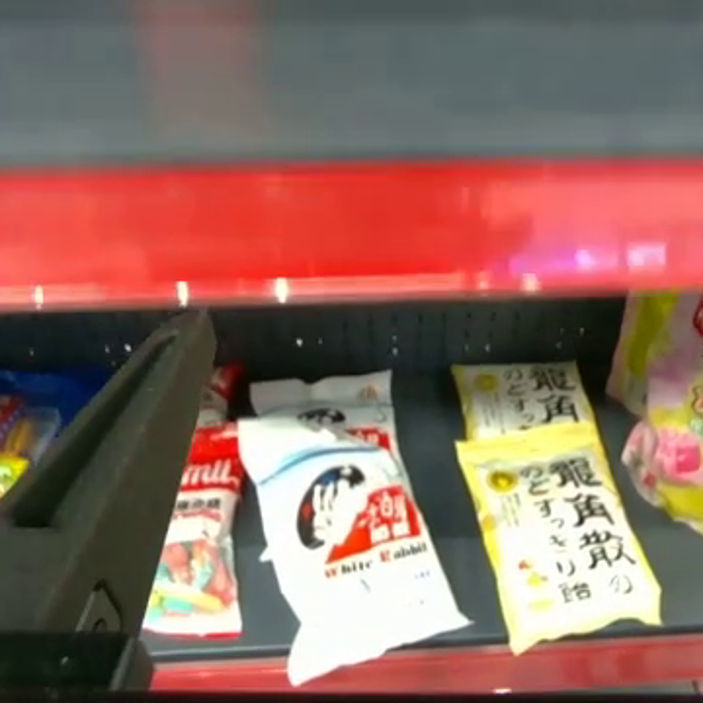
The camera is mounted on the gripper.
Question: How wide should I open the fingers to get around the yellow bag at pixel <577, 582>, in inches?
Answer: Somewhere near 4.6 in.

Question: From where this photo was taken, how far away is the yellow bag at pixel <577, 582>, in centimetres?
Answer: It's roughly 47.9 cm from the lens.

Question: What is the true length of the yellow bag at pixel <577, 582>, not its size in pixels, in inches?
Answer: Approximately 7.0 in.

